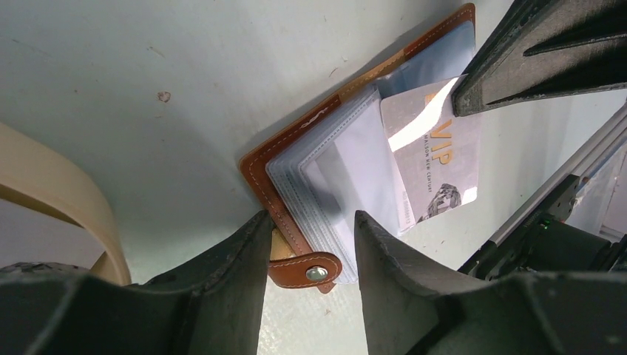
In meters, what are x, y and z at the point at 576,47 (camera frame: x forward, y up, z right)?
(0.135, 0.056, 0.112)

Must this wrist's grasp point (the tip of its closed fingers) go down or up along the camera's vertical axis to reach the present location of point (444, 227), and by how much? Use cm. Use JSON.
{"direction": "down", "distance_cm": 2.2}

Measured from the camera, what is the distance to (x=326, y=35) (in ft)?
0.451

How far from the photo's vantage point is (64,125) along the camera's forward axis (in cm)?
9.7

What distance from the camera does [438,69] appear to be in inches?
6.72

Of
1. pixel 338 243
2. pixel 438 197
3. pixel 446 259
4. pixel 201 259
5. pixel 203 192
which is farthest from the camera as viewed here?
pixel 446 259

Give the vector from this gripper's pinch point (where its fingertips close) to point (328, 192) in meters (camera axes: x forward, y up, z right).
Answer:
(-0.005, 0.011, 0.008)

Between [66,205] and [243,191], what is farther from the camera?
[243,191]

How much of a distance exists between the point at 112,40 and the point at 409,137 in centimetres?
13.1

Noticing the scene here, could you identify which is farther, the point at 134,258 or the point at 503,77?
the point at 503,77

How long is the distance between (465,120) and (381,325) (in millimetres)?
127

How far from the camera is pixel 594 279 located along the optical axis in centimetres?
3.3

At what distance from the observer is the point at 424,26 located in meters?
0.169

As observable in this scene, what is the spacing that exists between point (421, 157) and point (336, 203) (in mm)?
58

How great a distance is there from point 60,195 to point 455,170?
0.592ft

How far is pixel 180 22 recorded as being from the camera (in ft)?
0.344

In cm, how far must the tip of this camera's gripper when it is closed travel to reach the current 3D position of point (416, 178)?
6.8

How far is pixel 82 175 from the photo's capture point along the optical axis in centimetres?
9.6

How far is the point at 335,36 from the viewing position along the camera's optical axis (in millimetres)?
140

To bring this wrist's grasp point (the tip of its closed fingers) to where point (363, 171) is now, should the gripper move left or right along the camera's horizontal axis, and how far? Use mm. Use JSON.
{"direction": "right", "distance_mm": 25}

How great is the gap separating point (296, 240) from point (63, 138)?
0.100 metres

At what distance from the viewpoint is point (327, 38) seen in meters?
0.138

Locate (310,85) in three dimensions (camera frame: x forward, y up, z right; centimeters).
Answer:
(14.2, 4.2, -0.2)

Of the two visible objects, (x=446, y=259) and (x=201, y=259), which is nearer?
(x=201, y=259)

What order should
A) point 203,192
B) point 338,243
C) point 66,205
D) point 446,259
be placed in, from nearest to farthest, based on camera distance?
point 66,205
point 203,192
point 338,243
point 446,259

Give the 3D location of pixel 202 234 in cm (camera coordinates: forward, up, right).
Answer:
(13.6, -2.4, -4.9)
